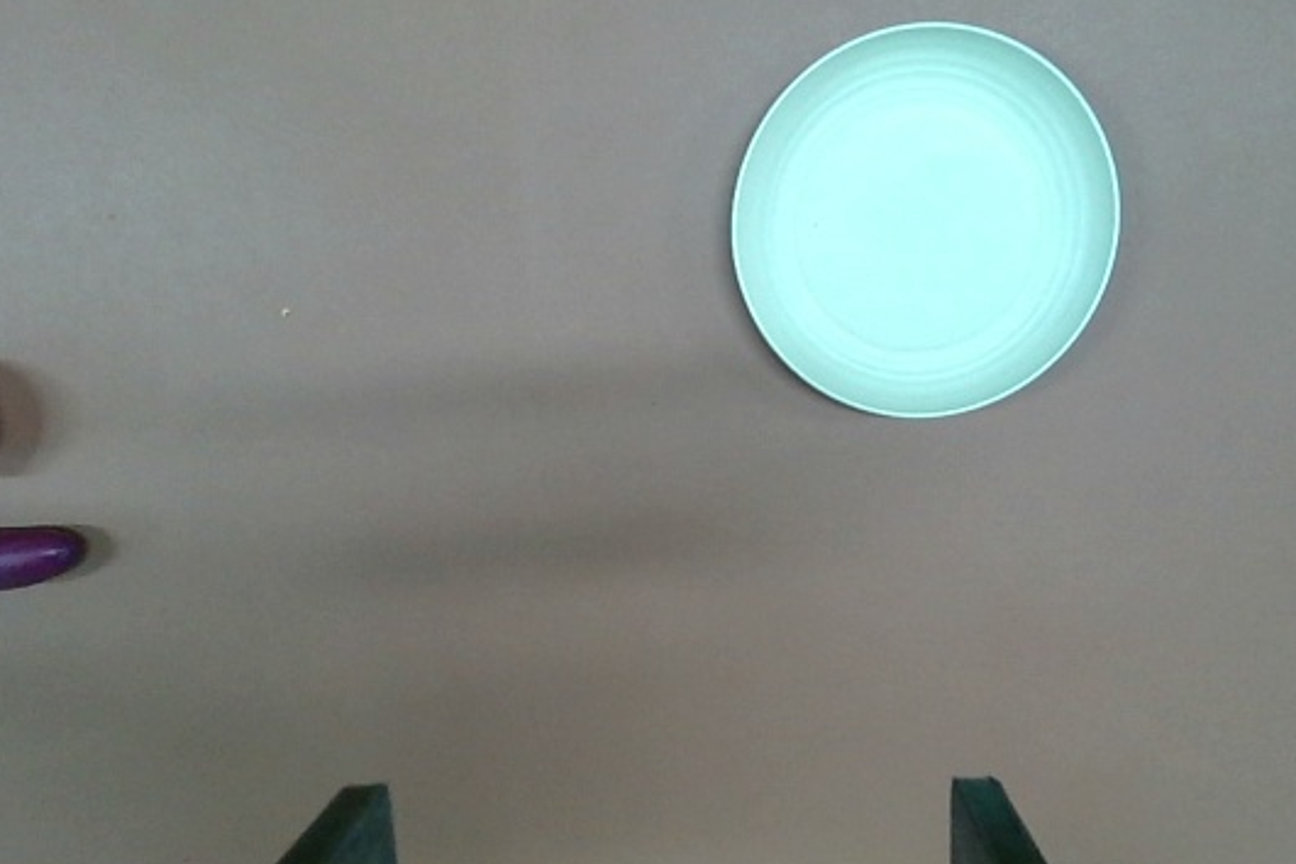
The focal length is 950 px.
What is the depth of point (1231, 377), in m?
0.58
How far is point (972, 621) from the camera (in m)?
0.62
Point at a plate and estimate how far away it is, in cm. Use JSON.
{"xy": [928, 211], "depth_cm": 56.4}
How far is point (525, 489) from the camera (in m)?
0.62
